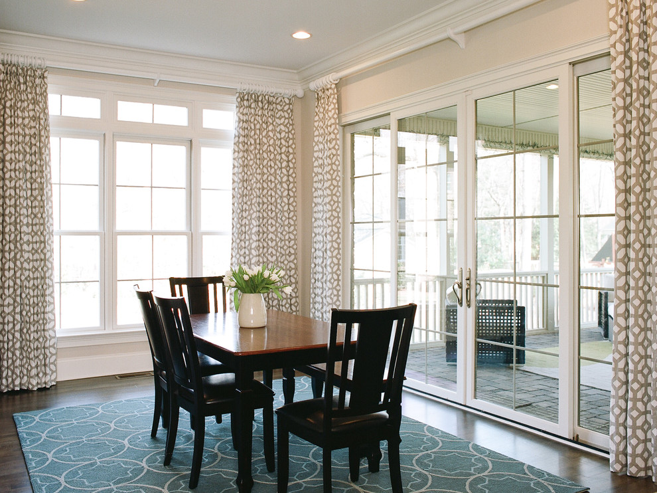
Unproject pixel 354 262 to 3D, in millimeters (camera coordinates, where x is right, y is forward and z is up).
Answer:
(247, 5496, -147)

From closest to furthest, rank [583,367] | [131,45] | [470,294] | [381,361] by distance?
[381,361], [583,367], [470,294], [131,45]

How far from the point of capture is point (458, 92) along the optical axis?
4199 millimetres

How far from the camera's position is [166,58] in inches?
212

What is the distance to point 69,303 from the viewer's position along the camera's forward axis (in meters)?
5.21

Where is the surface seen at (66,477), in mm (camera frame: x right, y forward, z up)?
(-1336, 2973, -1177)

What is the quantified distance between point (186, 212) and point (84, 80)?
58.1 inches

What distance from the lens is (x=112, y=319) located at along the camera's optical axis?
17.5 feet

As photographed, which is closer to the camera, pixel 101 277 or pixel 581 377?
pixel 581 377

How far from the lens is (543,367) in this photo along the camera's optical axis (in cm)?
362

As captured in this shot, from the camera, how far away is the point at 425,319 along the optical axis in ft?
15.1

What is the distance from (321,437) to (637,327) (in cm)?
171

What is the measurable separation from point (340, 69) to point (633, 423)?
3.83 m

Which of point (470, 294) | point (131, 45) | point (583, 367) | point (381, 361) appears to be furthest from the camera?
point (131, 45)

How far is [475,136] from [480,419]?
195 cm

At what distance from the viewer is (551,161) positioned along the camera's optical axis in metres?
3.56

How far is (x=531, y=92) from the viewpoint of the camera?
371cm

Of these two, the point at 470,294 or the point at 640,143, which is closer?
the point at 640,143

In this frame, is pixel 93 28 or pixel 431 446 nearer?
pixel 431 446

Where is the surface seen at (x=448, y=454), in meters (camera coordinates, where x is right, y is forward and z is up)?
(0.68, 3.29, -1.17)

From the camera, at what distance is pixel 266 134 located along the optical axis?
584cm

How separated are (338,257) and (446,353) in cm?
147

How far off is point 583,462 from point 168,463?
87.8 inches
